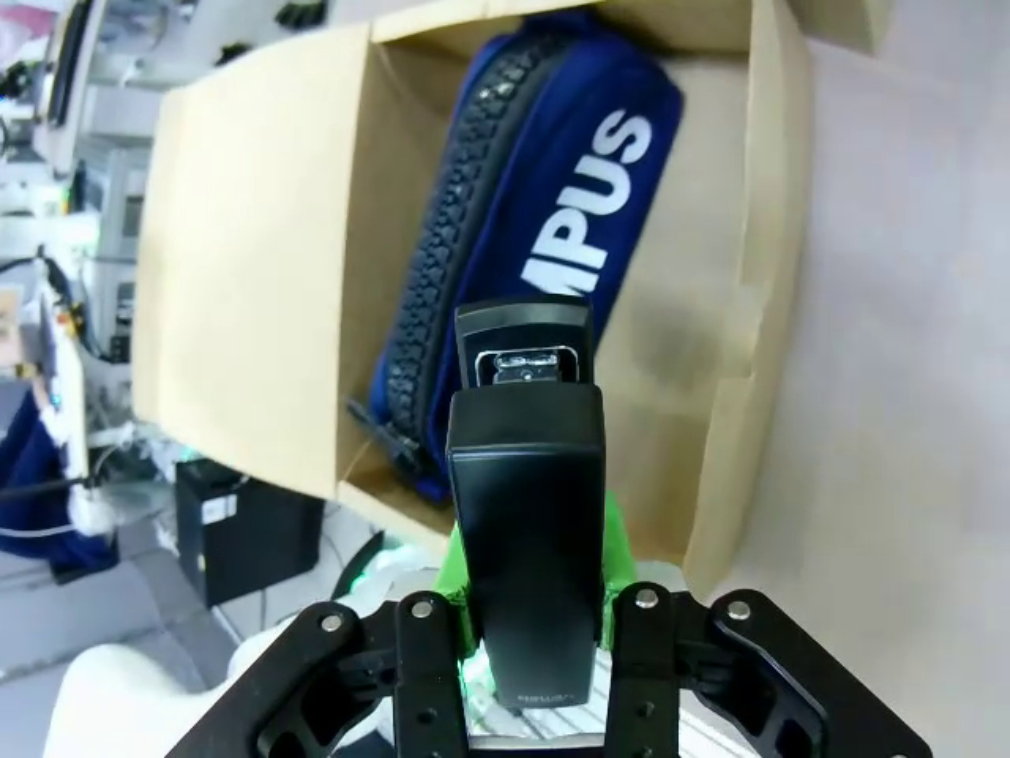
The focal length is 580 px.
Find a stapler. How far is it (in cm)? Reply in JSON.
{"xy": [526, 474], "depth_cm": 9.7}
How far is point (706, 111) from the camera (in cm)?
23.0
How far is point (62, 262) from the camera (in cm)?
126.1
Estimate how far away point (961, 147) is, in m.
0.165
